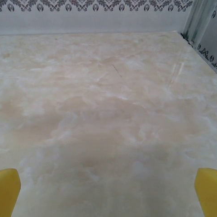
1. From this vantage point, how far off is the spot at pixel (x=170, y=72)?
31.0 cm
2. From where this photo was taken, how far away is the corner post @ (x=195, y=18)?
43.2 cm
3. How far from the camera would you say the spot at pixel (x=33, y=193) is?
16.2 cm
4. Camera distance of the spot at pixel (x=114, y=30)?
43.9 cm
5. depth from camera for the spot at pixel (x=79, y=104)
24.4 cm
6. The spot at pixel (x=167, y=146) is less than 48 cm from camera, true? Answer yes or no.
Yes
7. Guess how far the spot at pixel (x=10, y=201) is from the lens.
8.5 cm
8. How far does the spot at pixel (x=160, y=96) lie from the point of view of this shot?
26.4 cm
